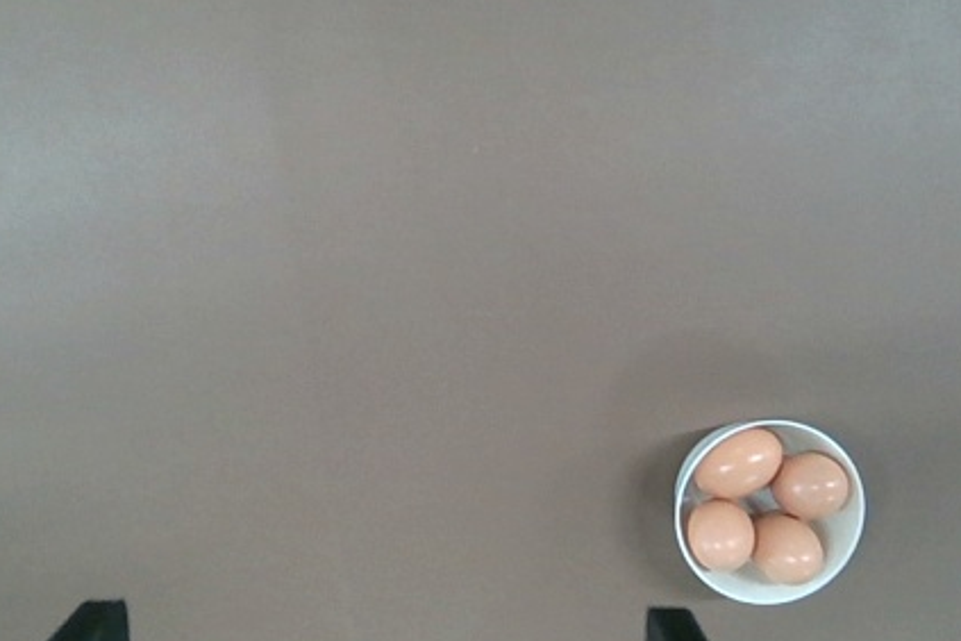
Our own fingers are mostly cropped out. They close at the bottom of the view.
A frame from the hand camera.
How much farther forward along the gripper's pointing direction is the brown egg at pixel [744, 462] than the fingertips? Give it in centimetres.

About 36.8 centimetres

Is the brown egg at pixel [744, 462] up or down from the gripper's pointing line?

Down

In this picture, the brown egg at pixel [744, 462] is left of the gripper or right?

Right

